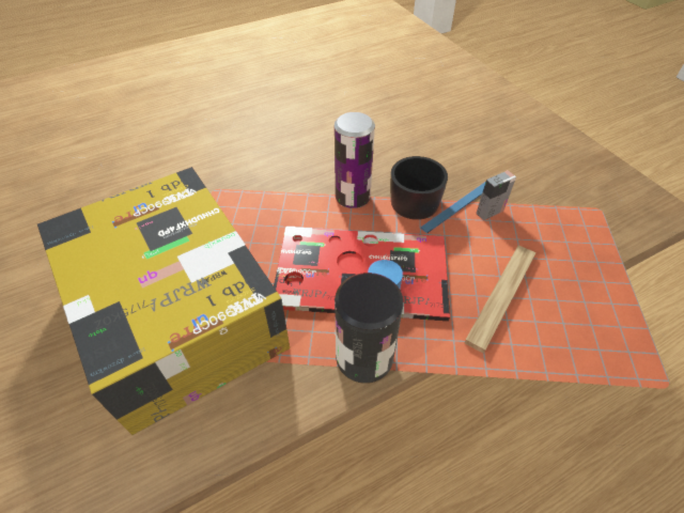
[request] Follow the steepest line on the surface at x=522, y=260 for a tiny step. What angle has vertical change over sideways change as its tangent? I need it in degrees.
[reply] 0
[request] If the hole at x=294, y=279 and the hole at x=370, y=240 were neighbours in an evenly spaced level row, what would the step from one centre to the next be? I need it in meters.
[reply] 0.120
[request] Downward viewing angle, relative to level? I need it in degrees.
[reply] 50
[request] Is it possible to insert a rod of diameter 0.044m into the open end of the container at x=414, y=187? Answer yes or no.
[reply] Yes
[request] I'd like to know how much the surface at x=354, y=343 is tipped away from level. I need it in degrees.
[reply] 90
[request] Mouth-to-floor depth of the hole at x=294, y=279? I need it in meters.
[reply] 0.008
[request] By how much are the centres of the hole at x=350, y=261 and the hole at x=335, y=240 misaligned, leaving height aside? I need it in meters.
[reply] 0.041
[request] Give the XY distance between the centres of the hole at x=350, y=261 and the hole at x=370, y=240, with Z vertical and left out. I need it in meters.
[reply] 0.046
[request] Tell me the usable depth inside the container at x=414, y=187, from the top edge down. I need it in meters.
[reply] 0.051
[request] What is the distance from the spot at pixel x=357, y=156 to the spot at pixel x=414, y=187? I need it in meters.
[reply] 0.139
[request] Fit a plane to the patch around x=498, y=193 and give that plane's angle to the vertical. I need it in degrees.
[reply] 0
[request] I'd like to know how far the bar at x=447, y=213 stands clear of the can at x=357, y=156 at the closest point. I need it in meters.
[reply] 0.088
